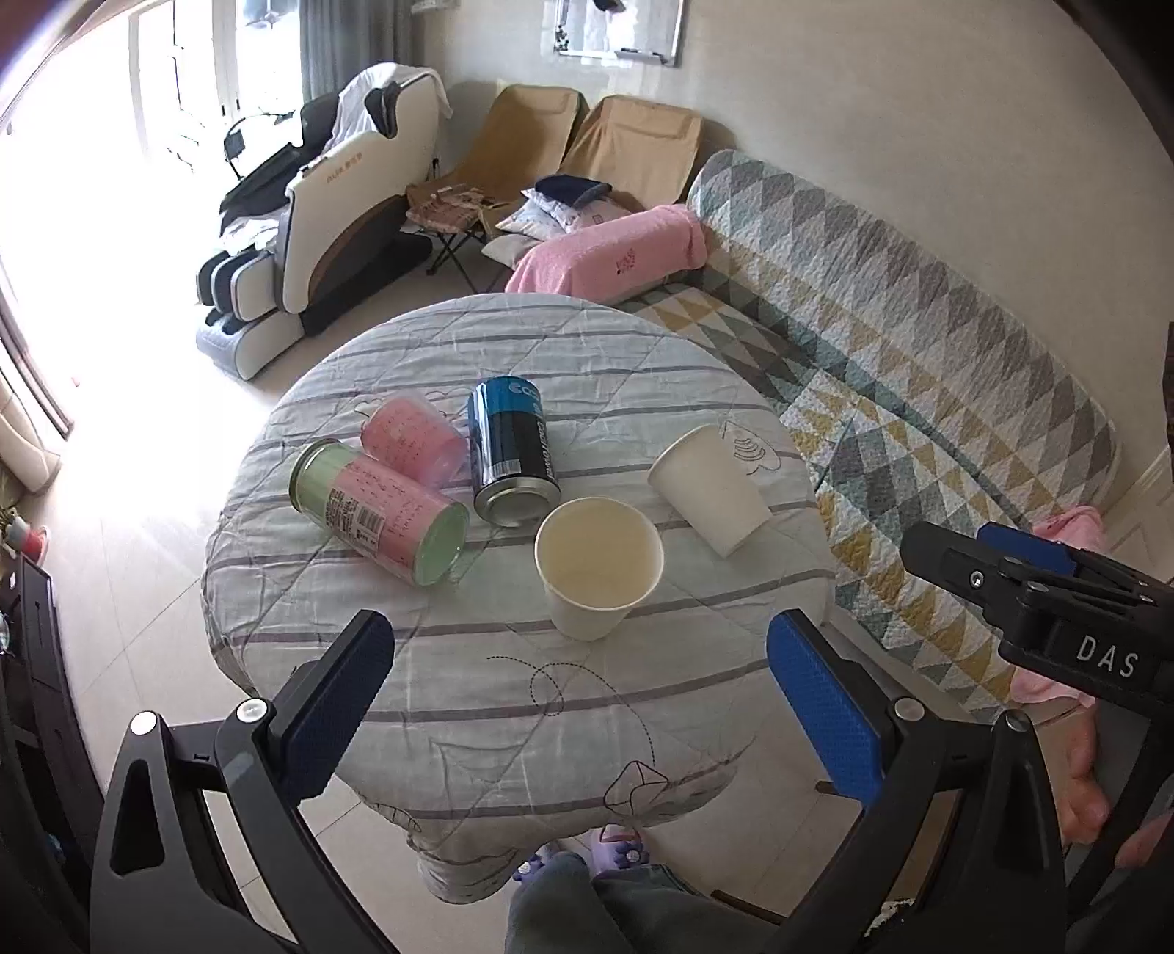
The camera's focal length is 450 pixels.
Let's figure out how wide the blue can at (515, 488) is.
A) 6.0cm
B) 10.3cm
A
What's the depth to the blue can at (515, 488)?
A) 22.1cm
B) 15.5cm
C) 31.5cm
C
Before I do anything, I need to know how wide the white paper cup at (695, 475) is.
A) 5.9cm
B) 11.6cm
A
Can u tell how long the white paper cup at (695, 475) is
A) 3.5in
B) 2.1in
A
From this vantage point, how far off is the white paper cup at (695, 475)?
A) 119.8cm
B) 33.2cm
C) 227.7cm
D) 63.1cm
B
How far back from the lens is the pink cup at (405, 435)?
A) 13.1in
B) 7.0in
A
